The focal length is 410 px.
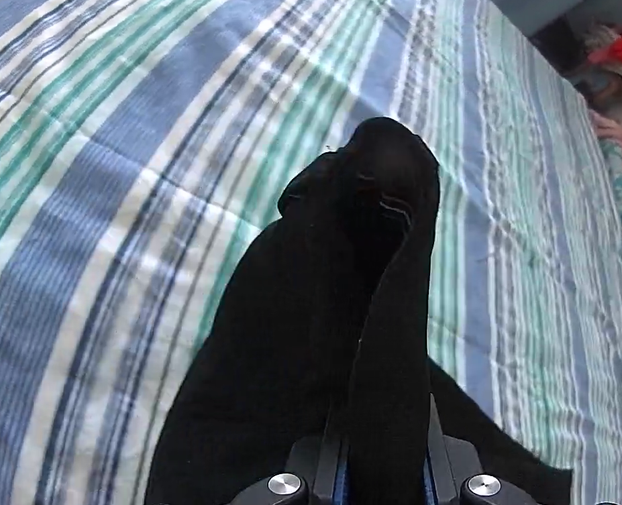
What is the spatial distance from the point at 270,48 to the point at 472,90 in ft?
1.555

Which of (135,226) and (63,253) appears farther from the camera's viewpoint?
(135,226)

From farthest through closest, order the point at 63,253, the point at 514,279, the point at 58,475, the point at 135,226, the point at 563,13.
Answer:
1. the point at 563,13
2. the point at 514,279
3. the point at 135,226
4. the point at 63,253
5. the point at 58,475

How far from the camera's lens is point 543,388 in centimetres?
48.8

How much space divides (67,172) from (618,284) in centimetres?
114.7

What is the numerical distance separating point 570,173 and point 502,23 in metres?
0.646

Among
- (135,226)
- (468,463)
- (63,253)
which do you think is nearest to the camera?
(468,463)

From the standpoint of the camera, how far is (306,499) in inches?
2.96

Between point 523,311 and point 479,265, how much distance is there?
111 mm

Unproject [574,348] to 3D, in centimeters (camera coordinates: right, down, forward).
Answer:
(45.1, 15.9, 59.4)

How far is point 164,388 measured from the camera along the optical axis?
0.237 m

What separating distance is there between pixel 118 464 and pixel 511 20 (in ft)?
7.925

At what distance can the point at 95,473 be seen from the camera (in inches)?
7.65

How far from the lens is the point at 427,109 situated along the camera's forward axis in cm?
57.5

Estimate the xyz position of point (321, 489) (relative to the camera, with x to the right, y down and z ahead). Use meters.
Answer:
(0.001, 0.049, 0.076)

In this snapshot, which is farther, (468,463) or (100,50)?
(100,50)

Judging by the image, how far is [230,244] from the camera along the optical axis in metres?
0.307

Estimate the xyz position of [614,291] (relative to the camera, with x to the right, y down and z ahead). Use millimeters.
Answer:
(756, 81, 832)

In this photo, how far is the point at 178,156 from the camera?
1.036ft

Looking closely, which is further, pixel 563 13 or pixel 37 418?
pixel 563 13

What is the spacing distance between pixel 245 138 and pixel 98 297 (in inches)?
7.56

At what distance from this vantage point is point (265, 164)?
361 millimetres

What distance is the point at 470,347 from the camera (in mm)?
421
